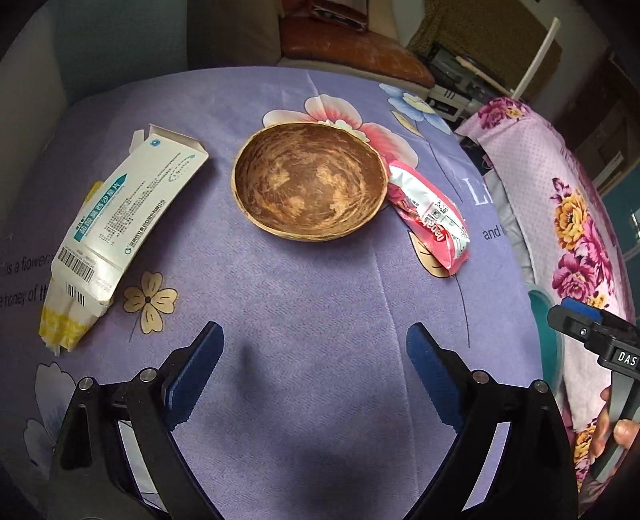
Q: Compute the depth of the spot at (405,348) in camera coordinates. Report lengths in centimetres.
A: 15.3 centimetres.
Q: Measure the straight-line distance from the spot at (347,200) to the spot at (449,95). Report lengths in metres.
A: 1.394 metres.
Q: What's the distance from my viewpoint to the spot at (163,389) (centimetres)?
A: 6.3 centimetres.
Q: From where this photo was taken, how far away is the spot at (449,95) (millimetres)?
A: 981 millimetres.
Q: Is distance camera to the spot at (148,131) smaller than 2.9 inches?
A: Nope.
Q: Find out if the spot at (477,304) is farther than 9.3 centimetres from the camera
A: Yep.
